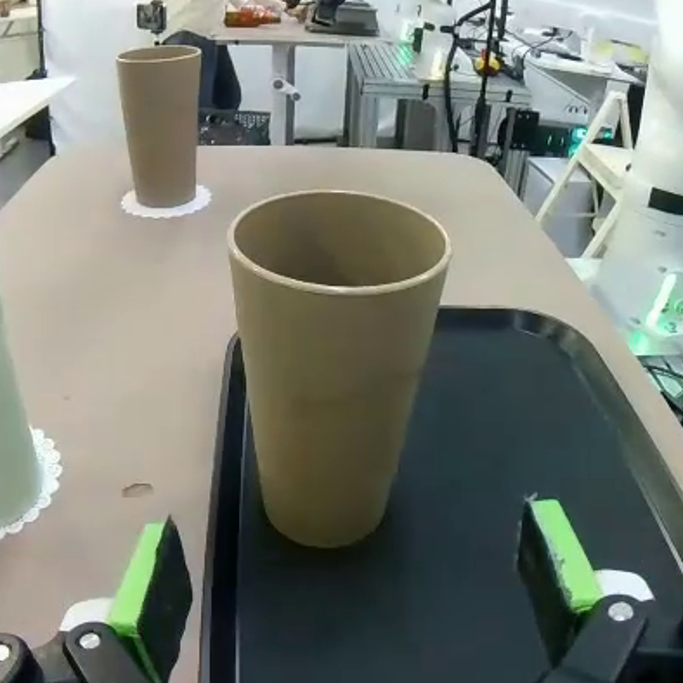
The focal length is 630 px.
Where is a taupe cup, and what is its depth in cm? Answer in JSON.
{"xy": [363, 245], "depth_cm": 28.1}
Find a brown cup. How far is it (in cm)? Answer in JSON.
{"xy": [160, 77], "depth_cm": 53.8}
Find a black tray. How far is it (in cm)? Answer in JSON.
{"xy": [409, 623], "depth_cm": 26.9}
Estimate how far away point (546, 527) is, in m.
0.12
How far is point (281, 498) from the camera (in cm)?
28.5
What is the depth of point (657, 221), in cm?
68.5
